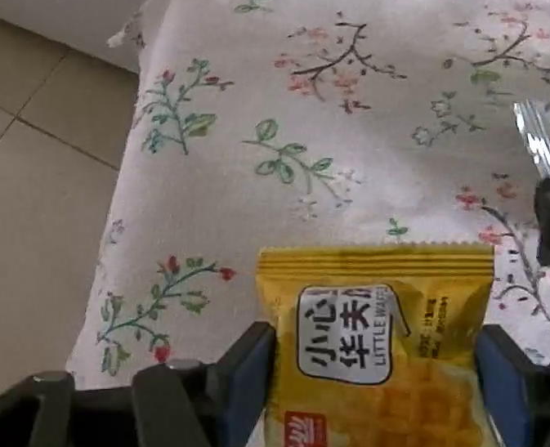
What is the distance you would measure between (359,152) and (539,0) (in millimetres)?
153

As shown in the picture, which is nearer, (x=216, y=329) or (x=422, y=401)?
(x=422, y=401)

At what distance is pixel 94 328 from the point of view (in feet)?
0.651

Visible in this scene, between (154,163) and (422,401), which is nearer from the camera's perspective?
(422,401)

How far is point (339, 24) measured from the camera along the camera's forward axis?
259 millimetres

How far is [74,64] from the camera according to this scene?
56.3 centimetres

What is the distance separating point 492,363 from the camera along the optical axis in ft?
0.383

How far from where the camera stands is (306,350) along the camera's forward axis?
5.15 inches

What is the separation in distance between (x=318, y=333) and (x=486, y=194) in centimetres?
12.2

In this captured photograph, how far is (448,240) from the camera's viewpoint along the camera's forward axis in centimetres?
21.3

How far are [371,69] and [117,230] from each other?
0.402 feet

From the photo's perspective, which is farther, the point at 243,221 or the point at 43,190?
the point at 43,190

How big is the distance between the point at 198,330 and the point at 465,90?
151 mm

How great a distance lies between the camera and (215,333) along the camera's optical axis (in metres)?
0.191

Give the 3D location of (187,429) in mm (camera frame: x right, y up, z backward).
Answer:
(-13, -29, -83)

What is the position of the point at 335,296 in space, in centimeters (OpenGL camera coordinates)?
(1.3, -1.6, -13.4)

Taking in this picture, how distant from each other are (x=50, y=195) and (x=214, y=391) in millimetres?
454

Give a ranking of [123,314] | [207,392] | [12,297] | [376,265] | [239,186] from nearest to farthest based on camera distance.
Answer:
1. [207,392]
2. [376,265]
3. [123,314]
4. [239,186]
5. [12,297]

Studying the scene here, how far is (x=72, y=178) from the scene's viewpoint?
0.523 meters

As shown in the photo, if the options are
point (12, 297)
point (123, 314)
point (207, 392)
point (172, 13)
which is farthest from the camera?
point (12, 297)

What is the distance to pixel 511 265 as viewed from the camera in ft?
0.692

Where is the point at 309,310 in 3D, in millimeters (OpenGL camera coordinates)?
(7, -19, -134)

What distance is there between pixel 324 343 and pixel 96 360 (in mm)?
92
